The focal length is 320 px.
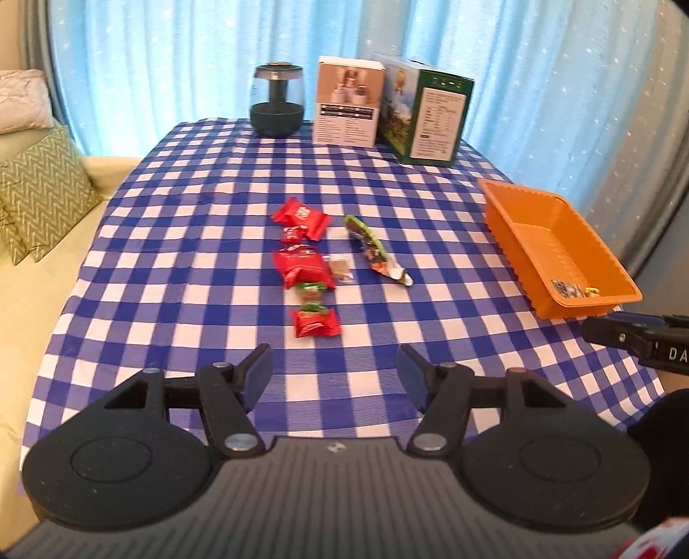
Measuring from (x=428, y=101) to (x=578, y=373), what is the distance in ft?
1.70

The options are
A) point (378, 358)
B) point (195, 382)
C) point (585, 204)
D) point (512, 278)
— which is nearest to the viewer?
point (195, 382)

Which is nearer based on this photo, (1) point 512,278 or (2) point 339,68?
(1) point 512,278

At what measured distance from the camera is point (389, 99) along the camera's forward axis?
623mm

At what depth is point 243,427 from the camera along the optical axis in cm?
6.5

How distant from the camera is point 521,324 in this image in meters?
0.35

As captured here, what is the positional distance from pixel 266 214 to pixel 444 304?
0.888 feet

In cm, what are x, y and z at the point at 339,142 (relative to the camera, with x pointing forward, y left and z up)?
(65.4, -0.7, 27.8)

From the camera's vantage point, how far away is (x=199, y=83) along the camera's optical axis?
85.6 cm

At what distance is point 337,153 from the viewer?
61.9 cm

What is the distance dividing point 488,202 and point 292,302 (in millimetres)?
348

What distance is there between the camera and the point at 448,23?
632 mm

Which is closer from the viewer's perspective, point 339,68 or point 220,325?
point 220,325

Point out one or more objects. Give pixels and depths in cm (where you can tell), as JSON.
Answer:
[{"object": "chevron cushion", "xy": [38, 189]}, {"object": "blue-and-white checked cloth", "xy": [206, 241], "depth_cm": 39.6}]

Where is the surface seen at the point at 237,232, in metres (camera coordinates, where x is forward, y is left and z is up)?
(0.413, 0.130, 0.052)

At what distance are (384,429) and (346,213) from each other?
0.31m

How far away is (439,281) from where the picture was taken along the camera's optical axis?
1.270 ft

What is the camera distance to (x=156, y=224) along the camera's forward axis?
40.8 cm
